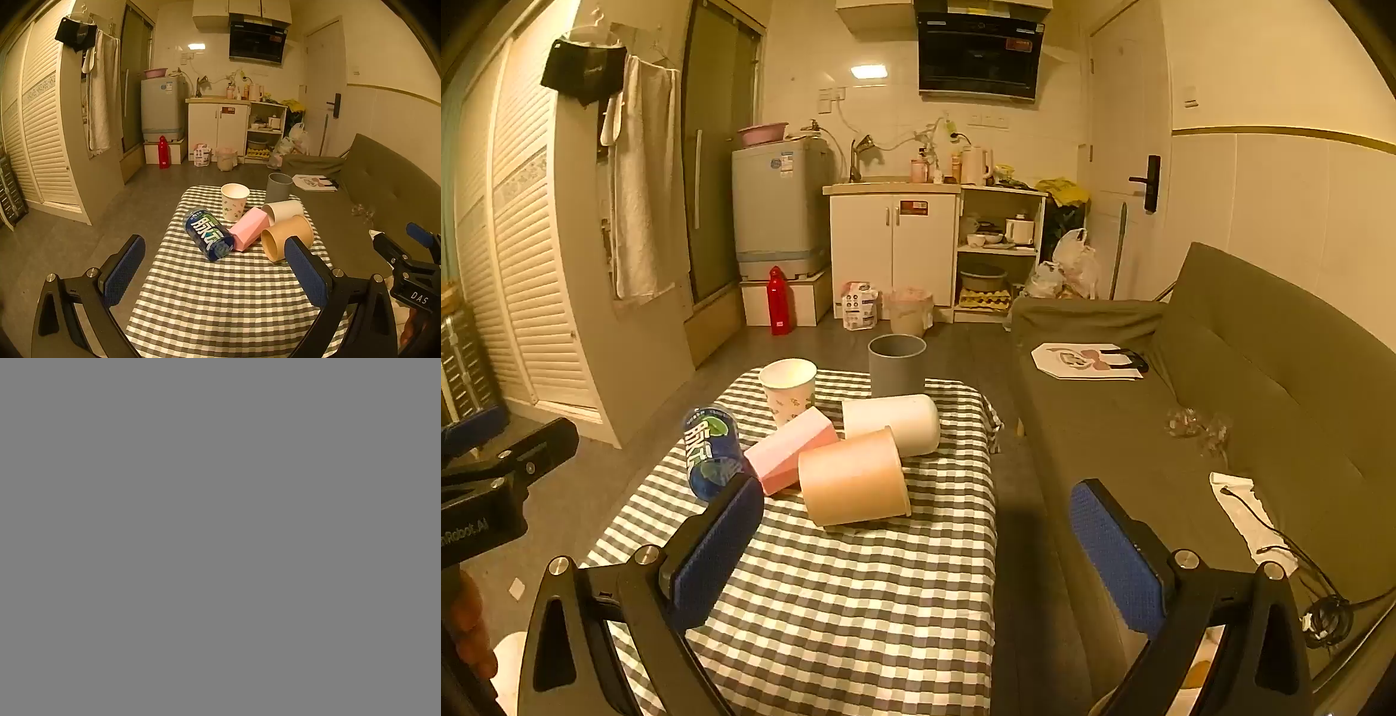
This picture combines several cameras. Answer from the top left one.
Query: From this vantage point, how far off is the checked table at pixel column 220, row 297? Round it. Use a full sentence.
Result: The scene depth at the checked table at pixel column 220, row 297 is 25 centimetres.
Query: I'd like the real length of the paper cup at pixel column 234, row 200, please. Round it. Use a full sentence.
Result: The length of the paper cup at pixel column 234, row 200 is about 10 centimetres.
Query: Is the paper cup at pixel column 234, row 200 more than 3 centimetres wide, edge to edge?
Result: Yes.
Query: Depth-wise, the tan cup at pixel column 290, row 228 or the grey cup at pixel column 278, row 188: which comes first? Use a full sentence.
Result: Measured from the camera, the closer of the tan cup at pixel column 290, row 228 and the grey cup at pixel column 278, row 188 is the tan cup.
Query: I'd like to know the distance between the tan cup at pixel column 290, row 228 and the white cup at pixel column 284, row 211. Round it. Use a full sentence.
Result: distance from the tan cup at pixel column 290, row 228 to the white cup at pixel column 284, row 211 is roughly 8 centimetres
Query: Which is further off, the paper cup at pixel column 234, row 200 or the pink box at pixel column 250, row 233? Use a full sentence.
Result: Between the paper cup at pixel column 234, row 200 and the pink box at pixel column 250, row 233, the one lying at greater depth is the paper cup.
